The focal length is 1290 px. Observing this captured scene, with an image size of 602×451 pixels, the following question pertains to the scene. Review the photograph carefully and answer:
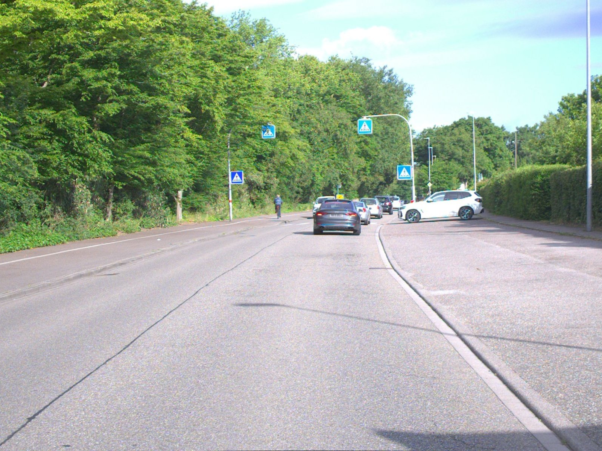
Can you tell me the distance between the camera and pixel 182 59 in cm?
5205

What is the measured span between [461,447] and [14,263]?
23663 millimetres

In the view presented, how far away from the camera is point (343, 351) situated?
12742 mm

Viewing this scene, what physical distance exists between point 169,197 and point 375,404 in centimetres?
6120

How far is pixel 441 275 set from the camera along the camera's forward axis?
79.4ft

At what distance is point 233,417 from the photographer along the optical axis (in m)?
9.05

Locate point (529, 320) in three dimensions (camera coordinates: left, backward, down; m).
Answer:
(-2.68, -15.08, 1.11)

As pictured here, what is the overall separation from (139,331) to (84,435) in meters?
6.63

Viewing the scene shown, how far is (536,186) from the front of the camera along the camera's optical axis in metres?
58.4

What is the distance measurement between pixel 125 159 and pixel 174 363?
4510 centimetres

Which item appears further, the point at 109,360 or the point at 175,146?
the point at 175,146

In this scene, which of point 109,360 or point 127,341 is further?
point 127,341

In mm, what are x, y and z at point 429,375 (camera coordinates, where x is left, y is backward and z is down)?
(-1108, -11096, 1283)

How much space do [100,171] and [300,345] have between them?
40230 mm

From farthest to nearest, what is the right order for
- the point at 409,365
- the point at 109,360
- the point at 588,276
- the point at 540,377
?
the point at 588,276 > the point at 109,360 > the point at 409,365 > the point at 540,377

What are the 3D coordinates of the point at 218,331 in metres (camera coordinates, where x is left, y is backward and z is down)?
(0.95, -14.83, 1.21)

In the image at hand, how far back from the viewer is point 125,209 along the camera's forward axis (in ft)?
197

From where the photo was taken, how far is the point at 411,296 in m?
19.7

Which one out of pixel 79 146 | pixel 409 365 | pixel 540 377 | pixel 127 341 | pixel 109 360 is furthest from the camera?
pixel 79 146

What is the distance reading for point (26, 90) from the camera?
44003 mm

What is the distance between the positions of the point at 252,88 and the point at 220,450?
2686 inches

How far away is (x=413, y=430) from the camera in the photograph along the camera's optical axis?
859 centimetres

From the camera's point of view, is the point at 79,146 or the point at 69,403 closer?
the point at 69,403
